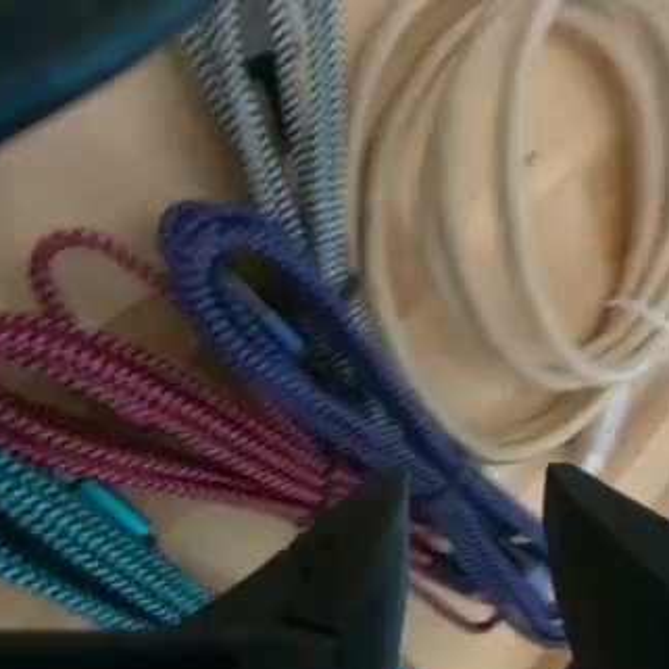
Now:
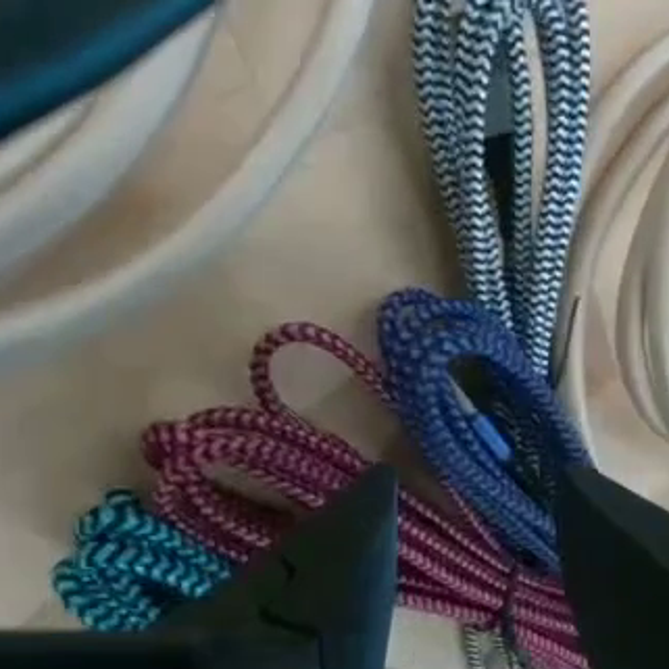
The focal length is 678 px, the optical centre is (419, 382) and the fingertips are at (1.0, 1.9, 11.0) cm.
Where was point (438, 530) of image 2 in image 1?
[247, 430]
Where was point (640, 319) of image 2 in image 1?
[439, 244]
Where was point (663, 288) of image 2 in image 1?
[455, 217]
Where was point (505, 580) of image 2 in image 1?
[322, 477]
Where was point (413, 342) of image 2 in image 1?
[200, 252]
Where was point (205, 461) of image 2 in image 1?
out of view
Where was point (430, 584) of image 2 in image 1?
[245, 482]
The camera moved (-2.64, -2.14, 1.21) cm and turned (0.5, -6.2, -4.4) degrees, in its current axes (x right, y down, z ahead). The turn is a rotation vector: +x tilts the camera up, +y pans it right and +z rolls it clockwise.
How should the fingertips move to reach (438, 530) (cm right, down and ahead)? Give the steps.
Match in image 1: (247, 430)
Lens distortion: small
With the camera's turn undone = (247, 430) rotated by (-0.5, 6.2, 4.4) degrees = (320, 425)
Disparity in x = 320 - 438 = -118 px
Pixels from centre = 320 - 419 = -99 px
Depth = (focal length × move right - pixels from centre × move ahead) / disparity = (678 × (-2.64) - (-99) × 1.21) / (-118) = (-1789.92 - (-119.79)) / (-118) = -1670.13 / (-118) = 14.2 cm
Right of the camera = (x - centre x) × depth / focal length = (438 - 419) × 14.2 / 678 = 0.4 cm
Down from the camera = (y - centre y) × depth / focal length = (530 - 382) × 14.2 / 678 = 3.1 cm
Offset = (right, down, depth) - fingertips = (0.4, 3.1, 14.2) - (1.0, 1.9, 11.0) = (-0.6, 1.2, 3.2) cm
If I closed now, would that point be between the fingertips? no
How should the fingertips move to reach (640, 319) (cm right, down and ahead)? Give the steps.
Match in image 1: (439, 244)
Lens distortion: small
With the camera's turn undone = (439, 244) rotated by (-0.5, 6.2, 4.4) degrees = (523, 254)
Disparity in x = 523 - 640 = -117 px
Pixels from centre = 523 - 419 = 104 px
Depth = (focal length × move right - pixels from centre × move ahead) / disparity = (678 × (-2.64) - 104 × 1.21) / (-117) = (-1789.92 - 125.84) / (-117) = -1915.76 / (-117) = 16.4 cm
Right of the camera = (x - centre x) × depth / focal length = (640 - 419) × 16.4 / 678 = 5.3 cm
Down from the camera = (y - centre y) × depth / focal length = (319 - 382) × 16.4 / 678 = -1.5 cm
Offset = (right, down, depth) - fingertips = (5.3, -1.5, 16.4) - (1.0, 1.9, 11.0) = (4.3, -3.4, 5.4) cm
If I closed now, would that point be between the fingertips? no
